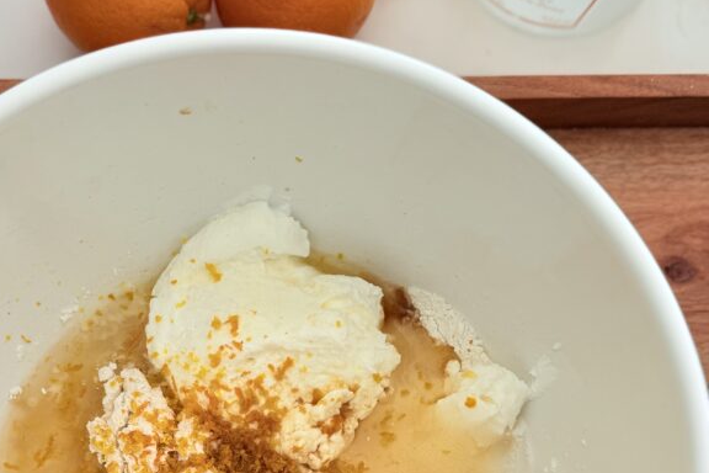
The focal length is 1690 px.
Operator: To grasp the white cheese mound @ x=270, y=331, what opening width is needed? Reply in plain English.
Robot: Close to 0.109 metres.
